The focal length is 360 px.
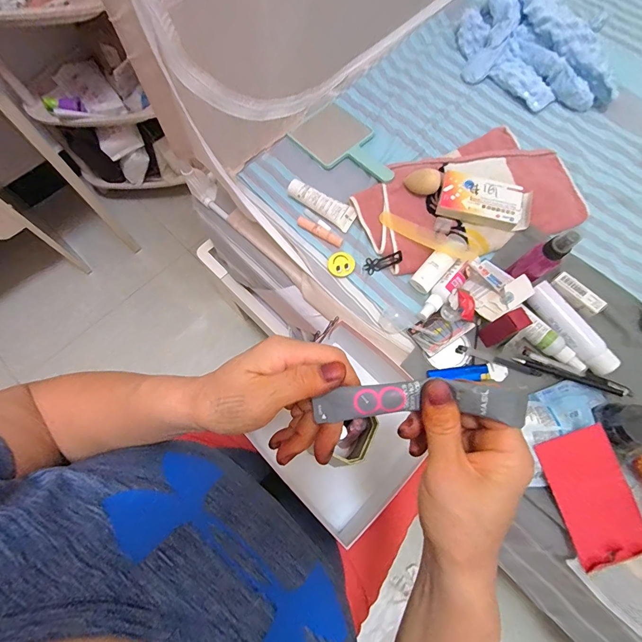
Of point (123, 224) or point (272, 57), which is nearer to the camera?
point (272, 57)

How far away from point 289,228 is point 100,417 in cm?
40.9

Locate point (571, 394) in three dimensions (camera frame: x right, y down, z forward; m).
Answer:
(0.340, 0.100, 0.482)

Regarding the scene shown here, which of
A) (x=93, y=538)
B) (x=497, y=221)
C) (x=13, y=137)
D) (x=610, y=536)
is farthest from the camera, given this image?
(x=13, y=137)

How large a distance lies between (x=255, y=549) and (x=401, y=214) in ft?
1.649

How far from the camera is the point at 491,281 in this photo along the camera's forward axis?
1.733 ft

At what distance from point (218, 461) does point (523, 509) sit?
0.414 meters

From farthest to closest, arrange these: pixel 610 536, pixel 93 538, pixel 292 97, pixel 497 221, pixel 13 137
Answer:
pixel 13 137 → pixel 292 97 → pixel 497 221 → pixel 610 536 → pixel 93 538

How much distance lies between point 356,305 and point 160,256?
0.848 metres

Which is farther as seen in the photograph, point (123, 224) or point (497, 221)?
point (123, 224)

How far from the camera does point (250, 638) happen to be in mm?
210

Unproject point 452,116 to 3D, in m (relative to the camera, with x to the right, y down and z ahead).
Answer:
(0.247, -0.383, 0.666)

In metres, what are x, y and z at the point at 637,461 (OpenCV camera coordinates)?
(0.399, 0.178, 0.449)

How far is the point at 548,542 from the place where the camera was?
47.1 centimetres

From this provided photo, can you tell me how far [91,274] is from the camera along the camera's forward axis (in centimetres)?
114.9

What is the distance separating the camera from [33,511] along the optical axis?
0.199 metres

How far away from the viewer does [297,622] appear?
23.1 cm

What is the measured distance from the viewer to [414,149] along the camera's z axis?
642mm

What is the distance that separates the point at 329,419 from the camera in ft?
0.797

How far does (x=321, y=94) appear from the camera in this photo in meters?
0.709

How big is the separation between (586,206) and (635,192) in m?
0.108

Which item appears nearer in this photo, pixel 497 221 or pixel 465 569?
pixel 465 569

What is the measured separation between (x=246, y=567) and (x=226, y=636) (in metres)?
0.042
